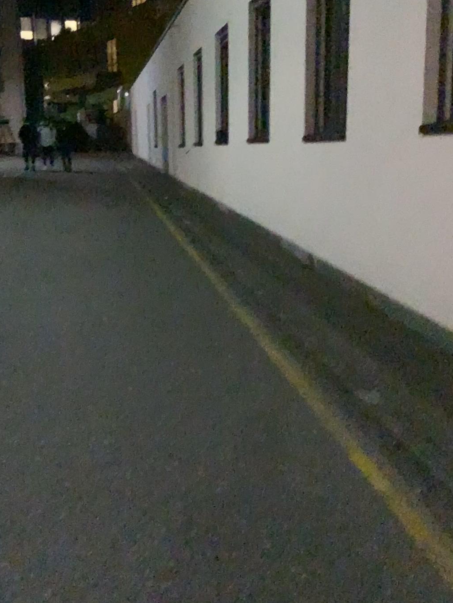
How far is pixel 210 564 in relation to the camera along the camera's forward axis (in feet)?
7.70

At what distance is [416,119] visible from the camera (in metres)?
4.56

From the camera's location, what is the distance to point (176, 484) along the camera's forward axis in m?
2.86

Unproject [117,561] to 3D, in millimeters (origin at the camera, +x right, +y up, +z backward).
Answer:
(-359, -852, -2334)

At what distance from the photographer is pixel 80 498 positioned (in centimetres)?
271

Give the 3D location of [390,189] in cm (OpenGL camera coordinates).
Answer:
(112, 77, -491)

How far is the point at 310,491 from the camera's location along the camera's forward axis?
2.87 m

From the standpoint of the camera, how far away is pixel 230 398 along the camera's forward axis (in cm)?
380

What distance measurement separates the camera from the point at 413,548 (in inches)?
99.7

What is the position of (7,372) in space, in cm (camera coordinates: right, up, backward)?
(-126, -41, -403)

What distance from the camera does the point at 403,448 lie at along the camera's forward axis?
129 inches

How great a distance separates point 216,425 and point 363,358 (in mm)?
1315

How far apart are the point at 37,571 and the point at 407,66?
3.75 m

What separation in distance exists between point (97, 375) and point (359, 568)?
2077 millimetres

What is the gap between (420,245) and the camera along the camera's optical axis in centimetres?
452
